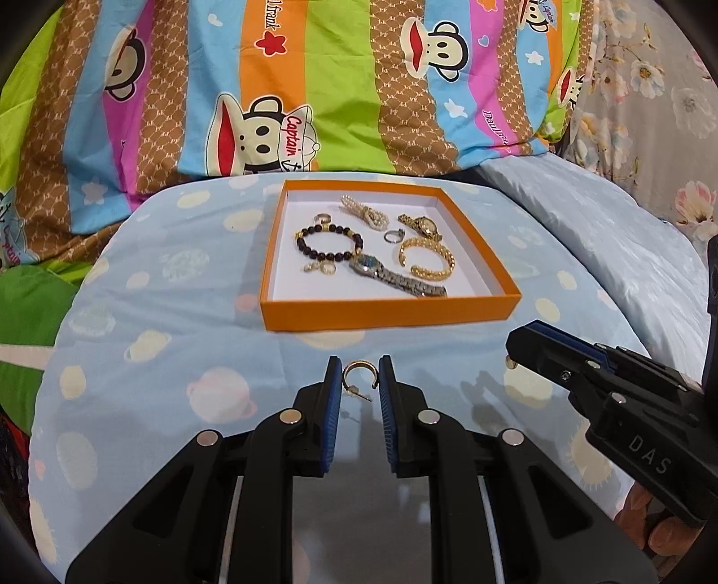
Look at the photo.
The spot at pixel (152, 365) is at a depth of 156 mm.
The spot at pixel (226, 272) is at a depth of 231 mm.
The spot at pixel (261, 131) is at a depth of 410 mm.
